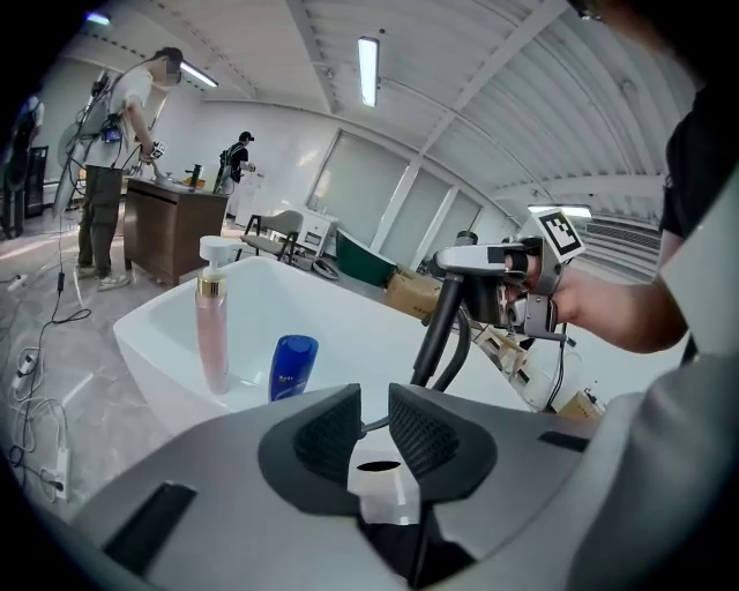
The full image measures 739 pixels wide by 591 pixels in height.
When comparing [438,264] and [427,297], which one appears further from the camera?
[427,297]

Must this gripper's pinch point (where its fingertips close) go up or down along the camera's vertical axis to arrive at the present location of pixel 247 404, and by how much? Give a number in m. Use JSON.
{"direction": "down", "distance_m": 0.154}

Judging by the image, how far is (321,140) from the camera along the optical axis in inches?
112.56

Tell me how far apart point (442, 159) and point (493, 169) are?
40.63 inches

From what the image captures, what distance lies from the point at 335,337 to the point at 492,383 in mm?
897

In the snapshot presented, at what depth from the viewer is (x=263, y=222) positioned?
1.57 meters

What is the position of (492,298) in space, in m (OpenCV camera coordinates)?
(0.158, 0.002, 0.207)

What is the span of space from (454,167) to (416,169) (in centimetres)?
81.0

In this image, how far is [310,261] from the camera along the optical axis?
256.7 centimetres

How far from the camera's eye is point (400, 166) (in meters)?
3.25

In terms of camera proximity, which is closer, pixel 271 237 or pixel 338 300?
pixel 338 300

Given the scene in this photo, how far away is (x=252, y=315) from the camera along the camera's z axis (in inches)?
30.66

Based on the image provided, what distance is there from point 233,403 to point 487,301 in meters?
0.46

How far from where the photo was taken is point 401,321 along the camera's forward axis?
0.99 metres

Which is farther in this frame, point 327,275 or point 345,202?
point 345,202

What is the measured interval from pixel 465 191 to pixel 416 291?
2876 mm

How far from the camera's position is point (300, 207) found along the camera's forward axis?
2.94 m

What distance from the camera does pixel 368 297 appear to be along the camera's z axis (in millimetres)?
2839

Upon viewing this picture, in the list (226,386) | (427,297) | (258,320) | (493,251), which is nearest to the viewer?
(493,251)

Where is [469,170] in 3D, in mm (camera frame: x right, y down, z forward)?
(2027, -2694, 2952)

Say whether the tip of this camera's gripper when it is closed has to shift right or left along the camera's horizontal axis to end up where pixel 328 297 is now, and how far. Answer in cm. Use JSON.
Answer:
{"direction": "left", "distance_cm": 25.0}

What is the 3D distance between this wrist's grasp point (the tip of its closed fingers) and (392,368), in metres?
0.91

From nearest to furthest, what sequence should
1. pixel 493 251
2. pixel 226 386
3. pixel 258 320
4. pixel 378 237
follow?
pixel 493 251
pixel 226 386
pixel 258 320
pixel 378 237

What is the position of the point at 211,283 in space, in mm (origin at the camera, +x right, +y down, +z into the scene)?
(-204, -17, 173)

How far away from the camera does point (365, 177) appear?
3.32m

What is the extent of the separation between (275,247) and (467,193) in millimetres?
4052

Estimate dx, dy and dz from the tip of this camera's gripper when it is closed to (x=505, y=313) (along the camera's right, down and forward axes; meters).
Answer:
(0.168, -0.031, 0.091)
